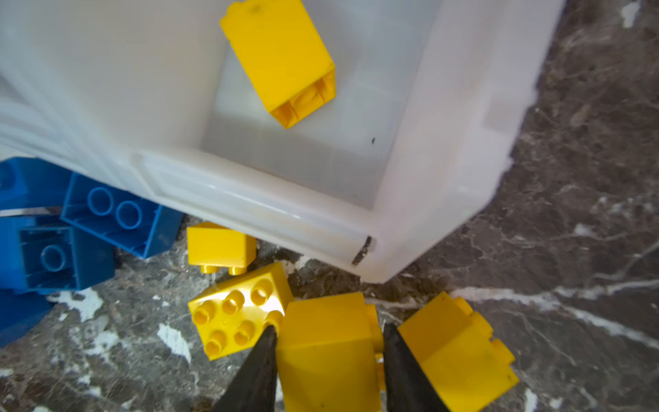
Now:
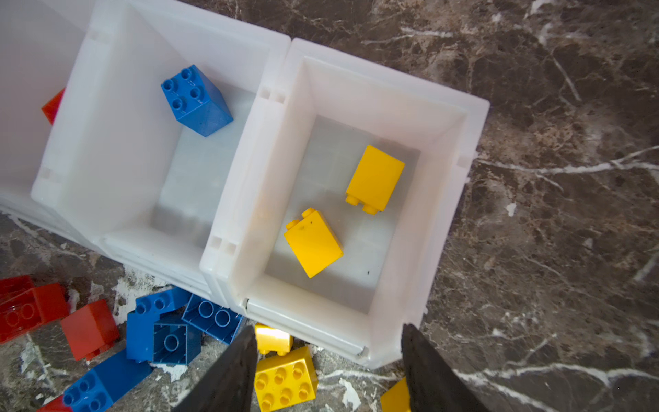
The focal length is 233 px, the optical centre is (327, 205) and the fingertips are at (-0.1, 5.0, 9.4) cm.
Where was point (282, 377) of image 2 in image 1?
[236, 303]
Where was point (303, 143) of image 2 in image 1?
out of view
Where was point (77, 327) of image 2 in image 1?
out of view
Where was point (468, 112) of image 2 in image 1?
out of view
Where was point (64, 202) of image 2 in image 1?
out of view
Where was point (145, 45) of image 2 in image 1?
out of view
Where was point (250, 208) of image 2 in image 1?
out of view
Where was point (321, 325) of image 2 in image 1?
[286, 202]
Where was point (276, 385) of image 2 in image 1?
[227, 316]
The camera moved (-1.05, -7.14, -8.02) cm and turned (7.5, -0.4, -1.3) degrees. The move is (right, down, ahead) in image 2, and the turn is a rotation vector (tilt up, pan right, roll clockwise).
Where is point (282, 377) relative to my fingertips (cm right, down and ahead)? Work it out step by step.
Match in image 1: (236, 303)
Lens distortion: small
Corrected for the turn = (236, 303) rotated by (-7.5, 0.4, 1.3) degrees = (229, 339)
Disparity in x = 229 − 282 = -53 px
Pixels from centre = 229 − 327 = -98 px
Depth = (focal length × move right − pixels from centre × move ahead) ÷ disparity = (233 × (-1.05) − (-98) × (-8.02)) ÷ (-53) = (-244.65 − 785.96) ÷ (-53) = -1030.61 ÷ (-53) = 19.4 cm
Right of the camera ≈ -3.7 cm
Down from the camera ≈ 13.4 cm
From the fingertips = (right, down, depth) − fingertips = (-3.7, 13.4, 19.4) − (-0.1, 5.0, 9.4) = (-3.6, 8.4, 10.0) cm
Between the fingers? no
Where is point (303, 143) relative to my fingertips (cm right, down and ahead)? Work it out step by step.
Match in image 1: out of view, so can't triangulate
Estimated depth ≈ 19.6 cm
Right of the camera ≈ -2.0 cm
Down from the camera ≈ -4.9 cm
From the fingertips = (right, down, depth) − fingertips = (-2.0, -4.9, 19.6) − (-0.1, 5.0, 9.4) = (-1.9, -9.9, 10.2) cm
Between the fingers? no
